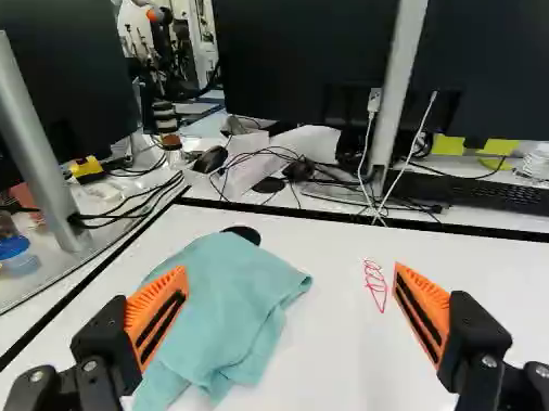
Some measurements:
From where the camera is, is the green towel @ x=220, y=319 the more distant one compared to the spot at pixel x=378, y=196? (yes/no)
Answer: No.
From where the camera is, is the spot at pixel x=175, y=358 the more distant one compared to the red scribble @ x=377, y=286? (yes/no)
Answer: No.
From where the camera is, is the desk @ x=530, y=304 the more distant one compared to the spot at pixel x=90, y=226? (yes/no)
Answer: No.
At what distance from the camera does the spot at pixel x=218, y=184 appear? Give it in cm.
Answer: Approx. 60.7 cm.
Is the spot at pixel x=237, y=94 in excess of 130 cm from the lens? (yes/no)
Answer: No.
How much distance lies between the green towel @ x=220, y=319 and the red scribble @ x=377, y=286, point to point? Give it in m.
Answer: Approx. 0.234 m.
